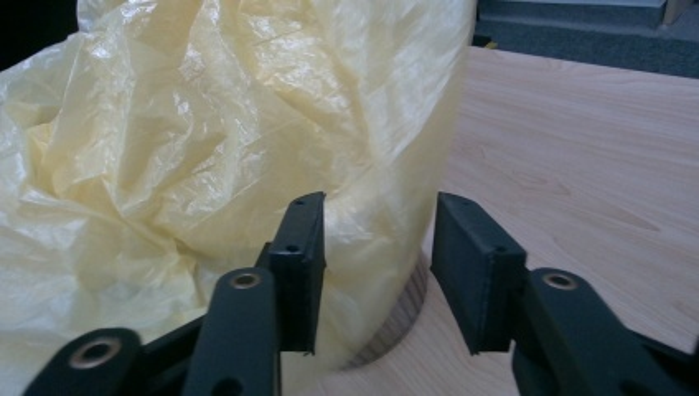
The distance from the camera to the spot at pixel x=562, y=134 is 39 cm.
Of the spot at pixel x=558, y=96 and the spot at pixel x=399, y=360, the one sitting further away is the spot at pixel x=558, y=96.
In this image, the depth of the spot at pixel x=500, y=42 is roughly 155 cm.
From the viewpoint of this photo, the spot at pixel x=546, y=259 is 31 cm away.
The spot at pixel x=681, y=20 lies at roughly 122 cm from the camera.
